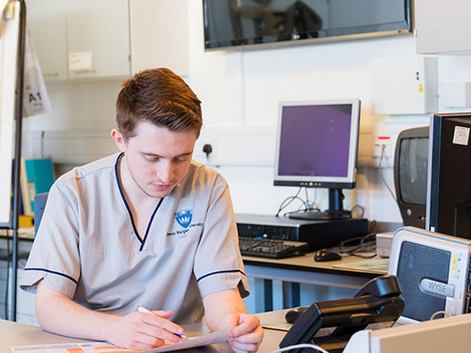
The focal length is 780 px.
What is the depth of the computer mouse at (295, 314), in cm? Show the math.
Opposite edges: (305, 306), (288, 323)
Physical span ≈ 5.6 cm
Apparent span = √((305 − 288)² + (323 − 306)²) = 24 px
Distance from the camera = focal length × physical span / apparent span = 780 × 5.6 / 24 = 182.0 cm
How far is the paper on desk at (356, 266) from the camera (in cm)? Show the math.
Opposite edges: (332, 265), (387, 269)
Physical span ≈ 18.2 cm
Apparent span = √((387 − 332)² + (269 − 265)²) = 55 px
Distance from the camera = focal length × physical span / apparent span = 780 × 18.2 / 55 = 258.1 cm
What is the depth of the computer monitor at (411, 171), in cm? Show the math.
Opposite edges: (412, 127), (407, 226)
Physical span ≈ 34.7 cm
Apparent span = √((412 − 407)² + (226 − 127)²) = 99 px
Distance from the camera = focal length × physical span / apparent span = 780 × 34.7 / 99 = 273.4 cm
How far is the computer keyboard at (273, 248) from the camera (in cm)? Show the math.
Opposite edges: (239, 245), (306, 251)
Physical span ≈ 24.4 cm
Apparent span = √((306 − 239)² + (251 − 245)²) = 67 px
Distance from the camera = focal length × physical span / apparent span = 780 × 24.4 / 67 = 284.1 cm
